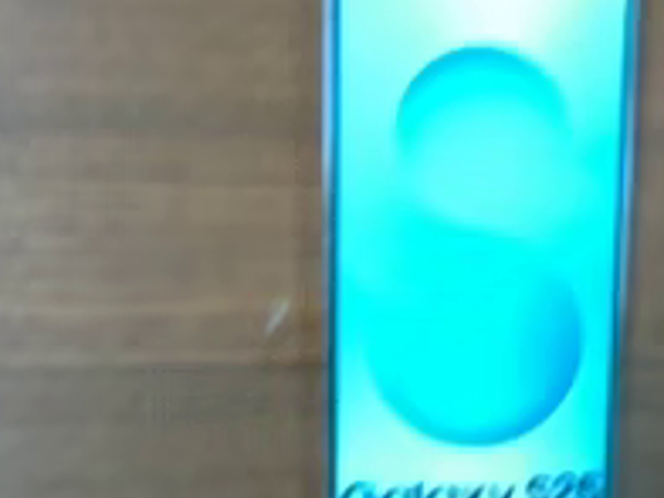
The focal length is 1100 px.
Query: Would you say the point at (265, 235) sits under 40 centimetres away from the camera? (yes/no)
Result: Yes.
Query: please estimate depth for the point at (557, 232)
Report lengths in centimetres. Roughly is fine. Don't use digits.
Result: Twenty-six centimetres.
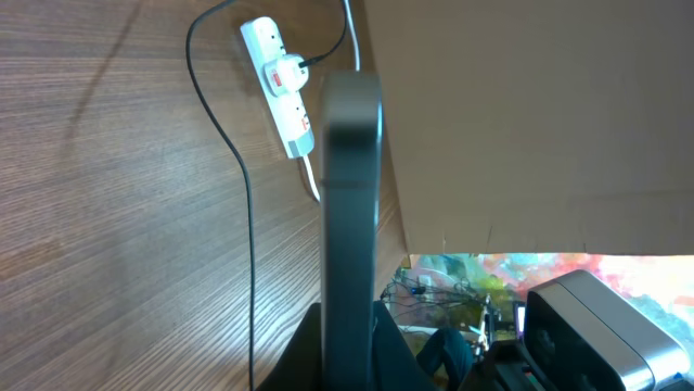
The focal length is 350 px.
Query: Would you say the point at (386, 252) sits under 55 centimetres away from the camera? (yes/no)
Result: No.
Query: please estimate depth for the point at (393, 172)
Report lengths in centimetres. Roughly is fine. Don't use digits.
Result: Ninety-five centimetres.
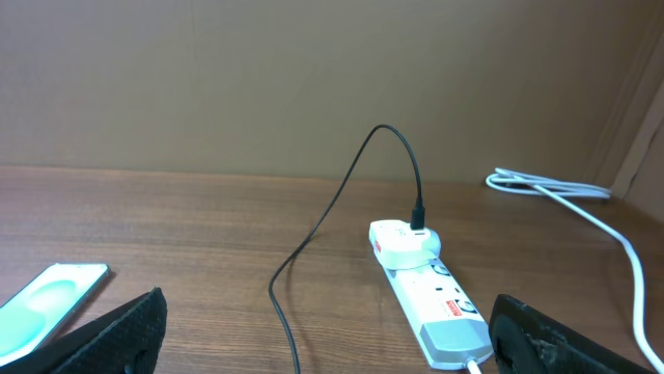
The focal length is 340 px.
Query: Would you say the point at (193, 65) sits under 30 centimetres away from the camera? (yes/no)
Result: No.
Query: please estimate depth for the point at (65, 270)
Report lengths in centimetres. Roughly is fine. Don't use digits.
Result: Thirty-seven centimetres.
